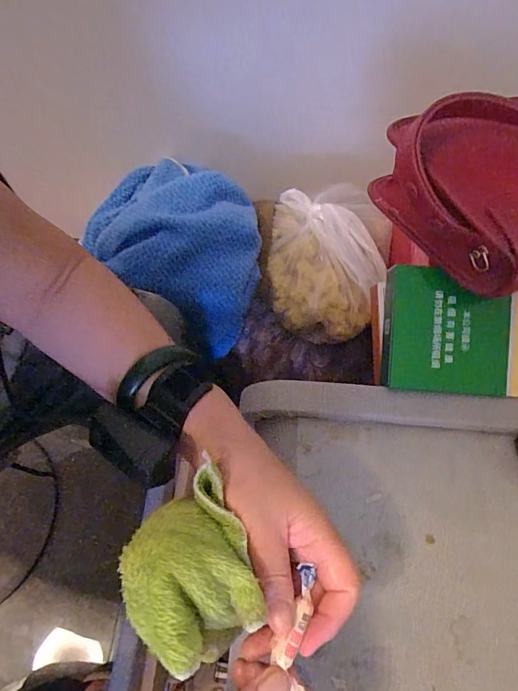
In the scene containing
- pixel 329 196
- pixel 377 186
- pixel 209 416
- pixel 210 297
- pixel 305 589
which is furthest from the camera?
pixel 329 196

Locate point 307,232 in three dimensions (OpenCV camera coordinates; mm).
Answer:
(66, -155, 575)

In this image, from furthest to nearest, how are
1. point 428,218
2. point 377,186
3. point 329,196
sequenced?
point 329,196
point 377,186
point 428,218

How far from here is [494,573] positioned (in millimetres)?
325

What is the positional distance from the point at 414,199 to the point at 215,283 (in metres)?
0.265

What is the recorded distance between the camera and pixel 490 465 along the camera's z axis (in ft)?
1.172

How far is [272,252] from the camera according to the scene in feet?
1.939

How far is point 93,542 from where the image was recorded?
77.5 centimetres

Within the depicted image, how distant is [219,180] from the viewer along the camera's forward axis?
0.573 m

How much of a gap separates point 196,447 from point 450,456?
21.9 centimetres

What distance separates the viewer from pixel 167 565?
0.746 feet

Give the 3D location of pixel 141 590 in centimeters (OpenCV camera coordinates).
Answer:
(-6.3, 13.2, 22.5)

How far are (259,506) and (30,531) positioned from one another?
2.308 feet

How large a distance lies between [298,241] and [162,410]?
352 millimetres

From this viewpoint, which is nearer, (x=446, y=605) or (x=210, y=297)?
(x=446, y=605)

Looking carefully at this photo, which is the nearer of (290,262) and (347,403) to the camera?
(347,403)

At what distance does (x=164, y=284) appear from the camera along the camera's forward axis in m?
0.526

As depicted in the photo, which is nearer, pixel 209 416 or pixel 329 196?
pixel 209 416

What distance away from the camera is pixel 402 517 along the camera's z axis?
34.2cm

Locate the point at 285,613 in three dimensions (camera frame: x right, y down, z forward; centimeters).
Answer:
(1.6, 15.6, 24.4)

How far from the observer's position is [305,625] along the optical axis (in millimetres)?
244

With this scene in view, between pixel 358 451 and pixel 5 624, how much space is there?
738 mm

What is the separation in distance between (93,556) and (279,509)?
66.0 cm
